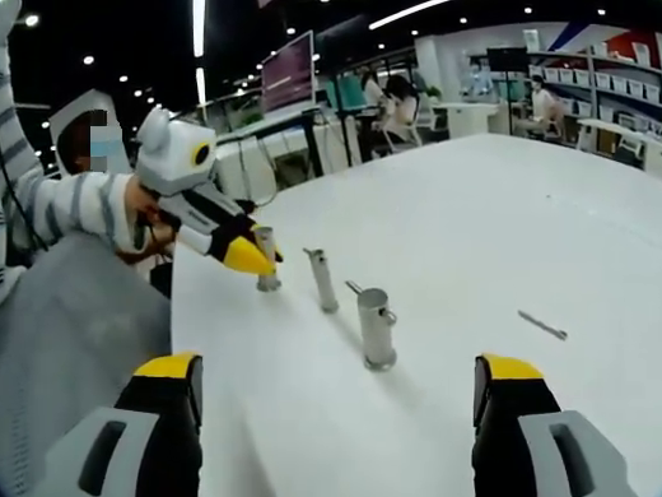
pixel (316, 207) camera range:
50 cm
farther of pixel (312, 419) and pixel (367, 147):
pixel (367, 147)
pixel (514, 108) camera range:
300 cm
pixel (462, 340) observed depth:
19 cm
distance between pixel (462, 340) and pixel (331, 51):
208 cm
